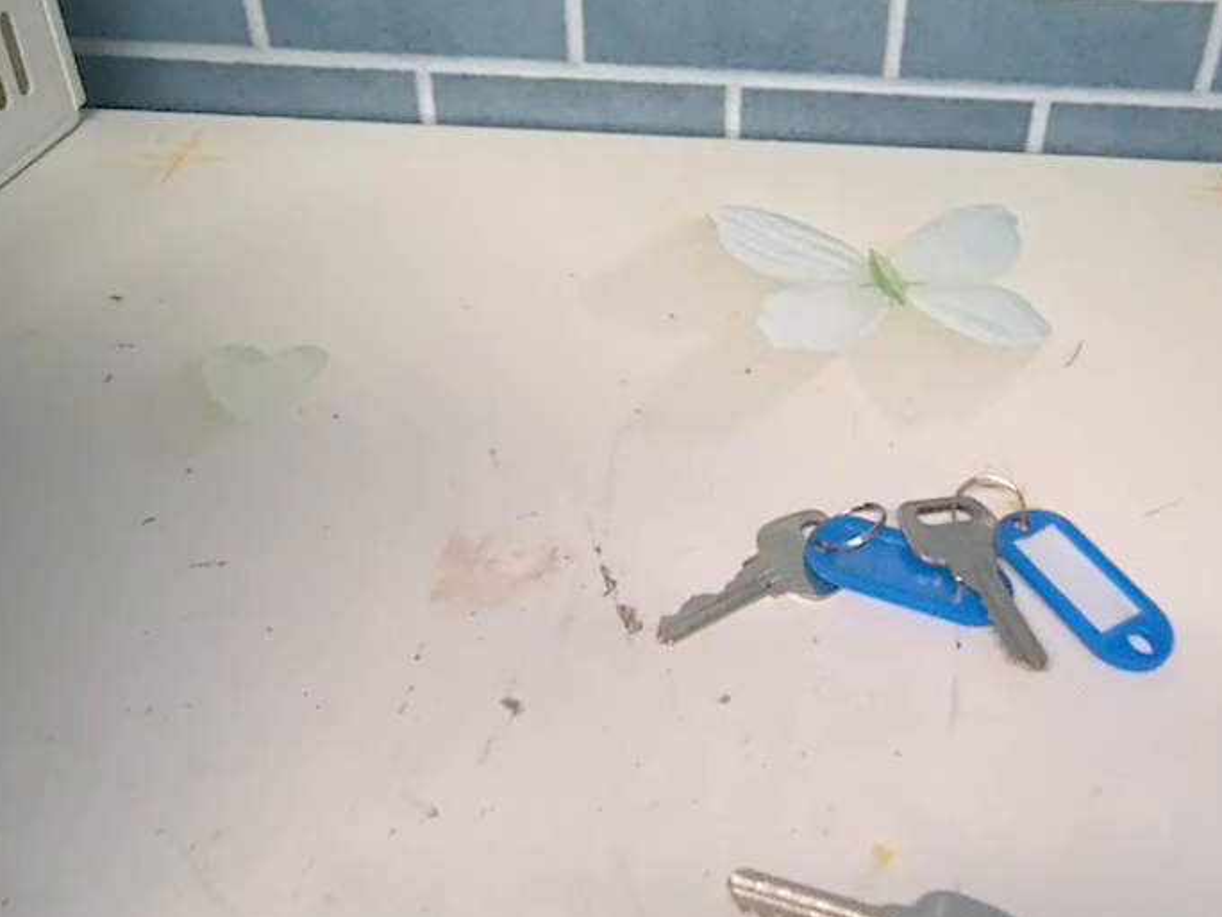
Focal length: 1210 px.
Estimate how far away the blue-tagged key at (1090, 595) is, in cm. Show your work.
Actual span ≈ 4.7 cm
Endpoints: (1011, 516), (1159, 664)
Apparent span = √((1159 - 1011)² + (664 - 516)²) = 209 px
Depth = focal length × actual span / apparent span = 1210 × 4.7 / 209 = 27.2 cm
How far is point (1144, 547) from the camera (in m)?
0.301
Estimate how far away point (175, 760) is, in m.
0.239
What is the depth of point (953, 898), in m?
0.224
